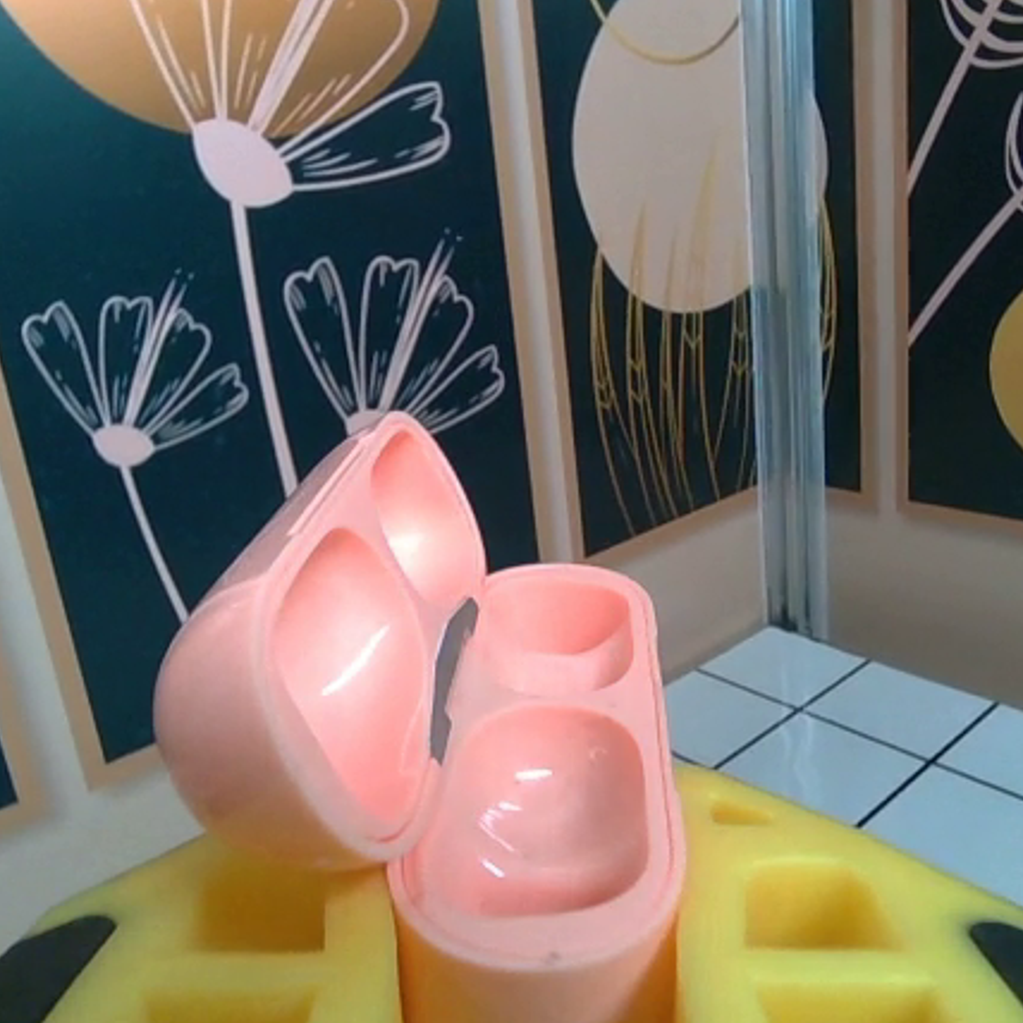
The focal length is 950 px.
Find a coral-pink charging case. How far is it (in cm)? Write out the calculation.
Pixel: (536, 854)
Edges: (255, 541), (669, 949)
Span in pixels = sqrt((669 - 255)^2 + (949 - 541)^2) = 581 px
Actual span ≈ 4.1 cm
Depth = focal length * actual span / span in pixels = 950 * 4.1 / 581 = 6.7 cm
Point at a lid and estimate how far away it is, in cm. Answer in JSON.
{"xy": [290, 711], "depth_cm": 5.9}
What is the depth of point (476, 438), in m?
0.626
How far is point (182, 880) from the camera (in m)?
0.069
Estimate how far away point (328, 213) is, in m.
0.534
